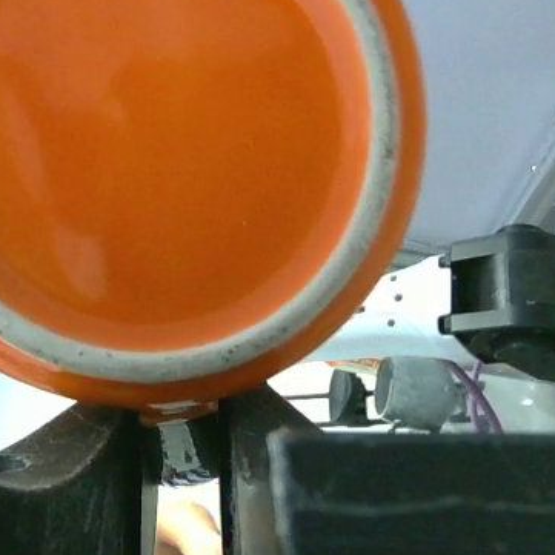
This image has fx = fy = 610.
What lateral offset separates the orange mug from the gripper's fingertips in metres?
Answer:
0.010m to the left
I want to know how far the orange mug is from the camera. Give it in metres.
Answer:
0.096m
